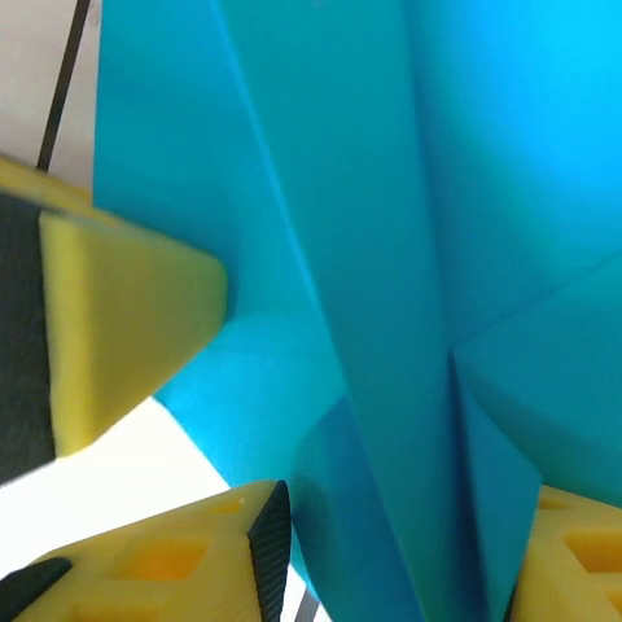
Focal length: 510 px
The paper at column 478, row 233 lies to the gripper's right.
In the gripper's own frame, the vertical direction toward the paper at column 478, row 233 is up.
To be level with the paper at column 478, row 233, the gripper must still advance 21mm.
